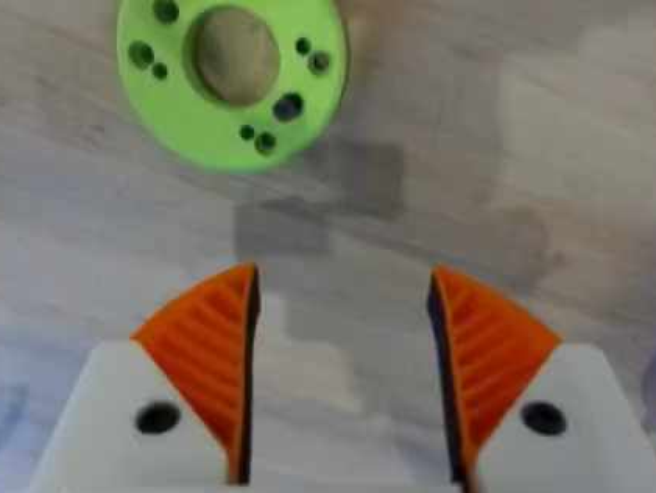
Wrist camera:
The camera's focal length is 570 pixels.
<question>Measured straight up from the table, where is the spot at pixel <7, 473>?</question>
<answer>0.0 cm.</answer>
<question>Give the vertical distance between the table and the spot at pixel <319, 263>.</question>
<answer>0.0 cm.</answer>
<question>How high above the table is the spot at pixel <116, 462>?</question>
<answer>19.1 cm.</answer>
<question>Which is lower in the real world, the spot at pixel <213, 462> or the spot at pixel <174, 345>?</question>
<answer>The spot at pixel <174, 345>.</answer>
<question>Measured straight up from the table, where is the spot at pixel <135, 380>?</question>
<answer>17.4 cm.</answer>
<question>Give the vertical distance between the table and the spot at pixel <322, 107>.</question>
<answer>2.0 cm.</answer>
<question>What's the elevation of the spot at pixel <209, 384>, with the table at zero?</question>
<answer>17.3 cm.</answer>
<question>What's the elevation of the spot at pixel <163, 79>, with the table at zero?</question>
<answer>1.9 cm.</answer>
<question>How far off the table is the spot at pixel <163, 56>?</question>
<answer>2.0 cm.</answer>
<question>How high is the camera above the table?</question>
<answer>25.6 cm.</answer>
